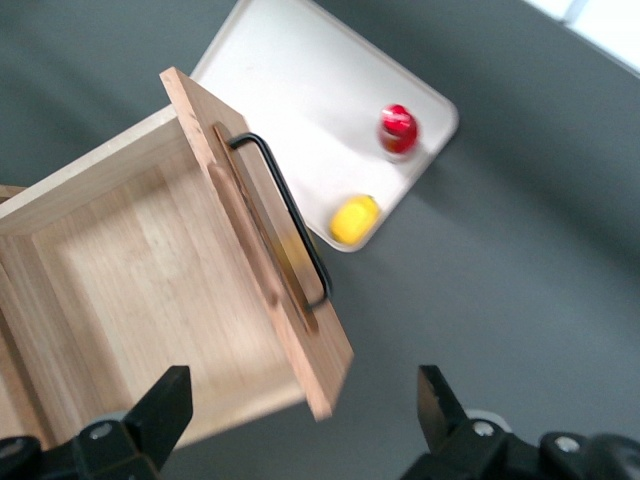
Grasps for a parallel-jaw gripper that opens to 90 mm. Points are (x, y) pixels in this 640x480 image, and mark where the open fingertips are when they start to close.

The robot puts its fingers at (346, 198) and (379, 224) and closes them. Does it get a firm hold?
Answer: Yes

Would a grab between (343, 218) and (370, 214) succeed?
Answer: No

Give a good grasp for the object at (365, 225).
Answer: [[337, 204], [375, 235]]

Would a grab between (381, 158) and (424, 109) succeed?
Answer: Yes

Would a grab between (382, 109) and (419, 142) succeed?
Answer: Yes

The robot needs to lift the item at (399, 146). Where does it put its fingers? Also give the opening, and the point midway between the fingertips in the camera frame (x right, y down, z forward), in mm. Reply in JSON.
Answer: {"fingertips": [[371, 135], [426, 133]], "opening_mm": 72, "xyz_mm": [97, -139, 502]}

